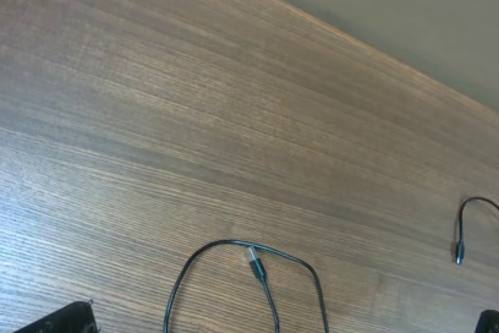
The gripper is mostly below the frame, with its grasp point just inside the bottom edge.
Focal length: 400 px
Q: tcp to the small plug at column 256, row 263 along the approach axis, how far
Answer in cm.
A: That'd be 23 cm.
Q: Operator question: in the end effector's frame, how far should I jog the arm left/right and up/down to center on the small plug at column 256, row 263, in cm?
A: Move the gripper 3 cm to the left and 15 cm down.
